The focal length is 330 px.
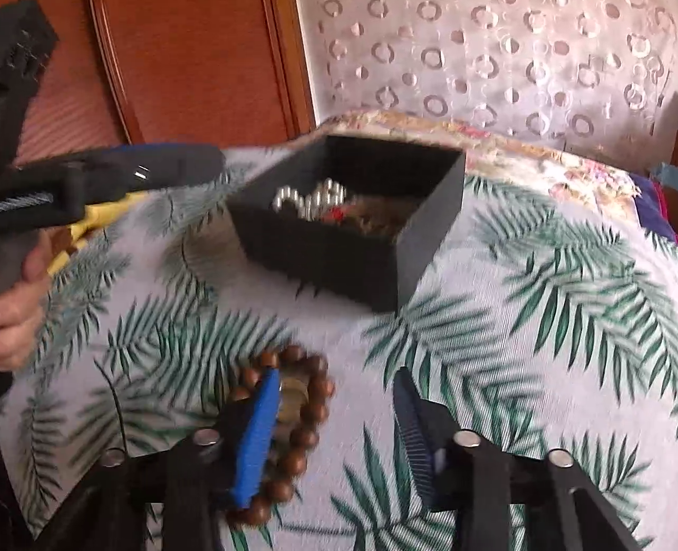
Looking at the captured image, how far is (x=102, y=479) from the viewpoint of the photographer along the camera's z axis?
0.050 m

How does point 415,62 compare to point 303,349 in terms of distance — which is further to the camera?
point 415,62

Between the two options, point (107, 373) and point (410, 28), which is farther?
point (410, 28)

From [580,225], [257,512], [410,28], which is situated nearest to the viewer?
[257,512]

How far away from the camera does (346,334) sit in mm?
182

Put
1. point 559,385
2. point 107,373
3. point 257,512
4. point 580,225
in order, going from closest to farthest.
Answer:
point 257,512
point 559,385
point 107,373
point 580,225

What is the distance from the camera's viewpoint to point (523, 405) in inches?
5.21

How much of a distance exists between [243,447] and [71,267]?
38.1 centimetres

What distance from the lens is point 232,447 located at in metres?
0.071

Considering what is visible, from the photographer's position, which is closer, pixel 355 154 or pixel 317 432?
pixel 317 432

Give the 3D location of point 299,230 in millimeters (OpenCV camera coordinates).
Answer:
(-22, -25, 182)

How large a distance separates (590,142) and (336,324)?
2079 millimetres

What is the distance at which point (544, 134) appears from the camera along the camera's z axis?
5.018ft

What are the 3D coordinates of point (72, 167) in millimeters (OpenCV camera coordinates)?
(-83, -36, 72)

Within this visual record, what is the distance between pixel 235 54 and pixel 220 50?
0.228 feet

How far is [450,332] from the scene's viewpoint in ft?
0.563

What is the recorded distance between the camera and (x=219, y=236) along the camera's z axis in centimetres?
27.9

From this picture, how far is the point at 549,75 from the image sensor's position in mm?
1284

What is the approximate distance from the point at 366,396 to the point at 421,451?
7.8cm

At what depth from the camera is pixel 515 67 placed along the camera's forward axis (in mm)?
1370

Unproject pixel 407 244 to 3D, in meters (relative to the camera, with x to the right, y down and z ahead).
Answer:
(0.034, -0.016, 0.161)

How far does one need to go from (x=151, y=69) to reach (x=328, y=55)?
5.131 feet

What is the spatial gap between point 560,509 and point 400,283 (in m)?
0.134
